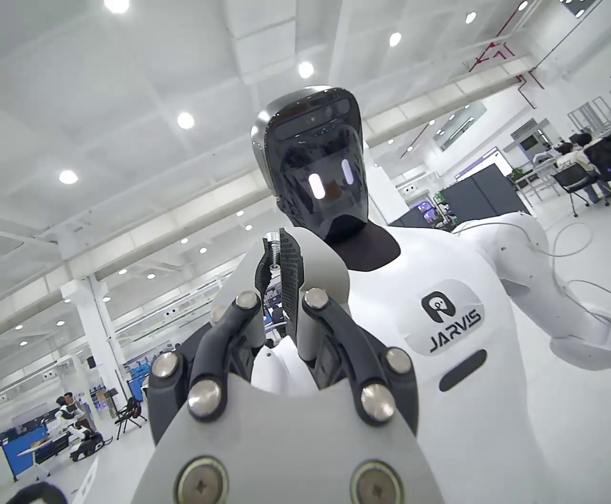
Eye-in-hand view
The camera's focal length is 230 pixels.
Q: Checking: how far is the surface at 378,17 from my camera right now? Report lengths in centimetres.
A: 357.5 centimetres
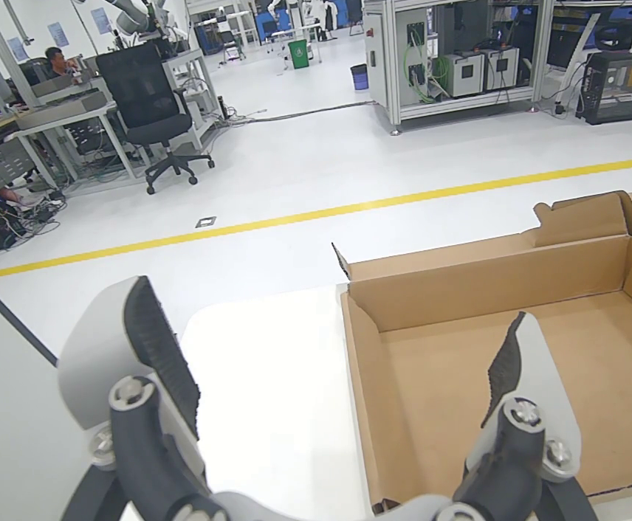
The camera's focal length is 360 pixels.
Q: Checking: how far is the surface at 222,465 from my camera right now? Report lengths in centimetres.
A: 31.4 centimetres
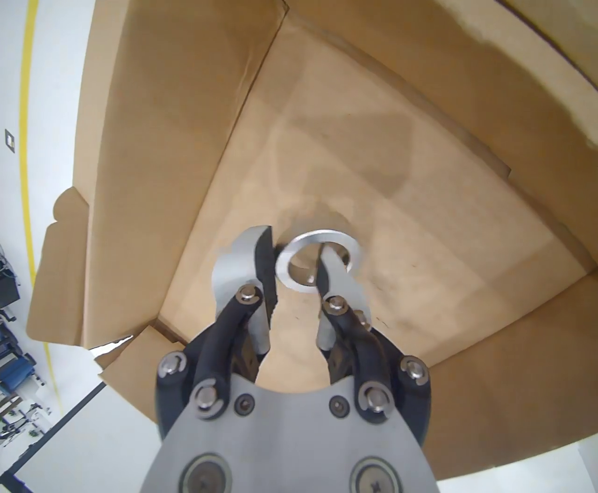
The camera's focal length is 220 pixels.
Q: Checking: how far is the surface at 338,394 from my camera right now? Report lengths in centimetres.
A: 6.2 centimetres
